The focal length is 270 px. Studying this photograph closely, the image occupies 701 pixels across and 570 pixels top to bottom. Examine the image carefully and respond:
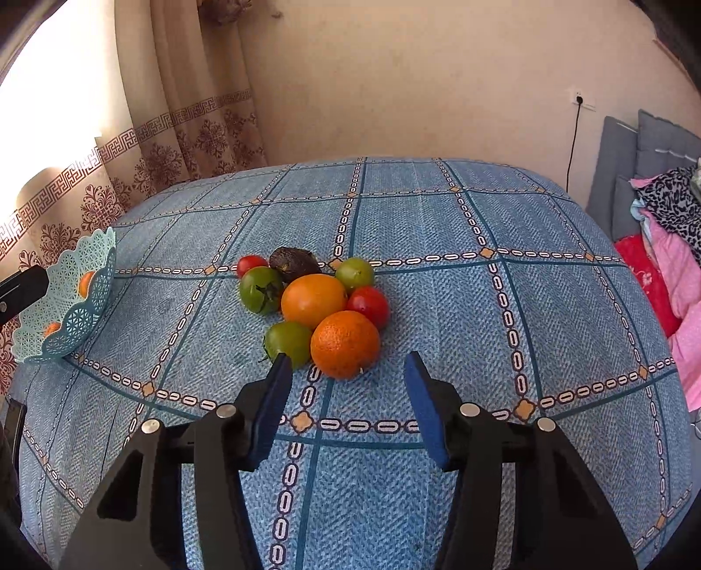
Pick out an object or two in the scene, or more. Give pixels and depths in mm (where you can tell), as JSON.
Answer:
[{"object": "rough orange", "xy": [345, 344], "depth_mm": 136}, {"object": "dark avocado", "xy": [294, 262], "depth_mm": 185}, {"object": "round table", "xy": [504, 316], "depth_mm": 164}, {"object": "pale blue lattice basket", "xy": [94, 303]}]

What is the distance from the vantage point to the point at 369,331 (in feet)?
0.46

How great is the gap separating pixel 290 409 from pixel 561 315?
0.20 m

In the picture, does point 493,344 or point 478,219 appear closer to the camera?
point 493,344

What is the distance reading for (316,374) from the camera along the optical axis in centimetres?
15.9

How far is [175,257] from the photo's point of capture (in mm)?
263

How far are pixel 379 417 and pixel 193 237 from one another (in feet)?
0.94

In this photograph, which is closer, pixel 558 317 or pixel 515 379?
pixel 515 379

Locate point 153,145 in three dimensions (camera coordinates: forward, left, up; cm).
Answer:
(51.1, 52.7, 38.9)

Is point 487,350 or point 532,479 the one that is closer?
point 532,479

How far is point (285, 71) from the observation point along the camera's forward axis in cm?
83.9

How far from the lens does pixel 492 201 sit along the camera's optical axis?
0.26m

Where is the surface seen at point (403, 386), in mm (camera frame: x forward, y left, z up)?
(145, -32, -55)

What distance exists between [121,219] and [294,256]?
495mm

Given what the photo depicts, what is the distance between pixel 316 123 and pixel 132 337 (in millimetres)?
1130

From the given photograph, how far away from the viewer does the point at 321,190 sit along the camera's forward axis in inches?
13.26

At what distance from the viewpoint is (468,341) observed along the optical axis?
0.518 ft

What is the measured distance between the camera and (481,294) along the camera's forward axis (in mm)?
180
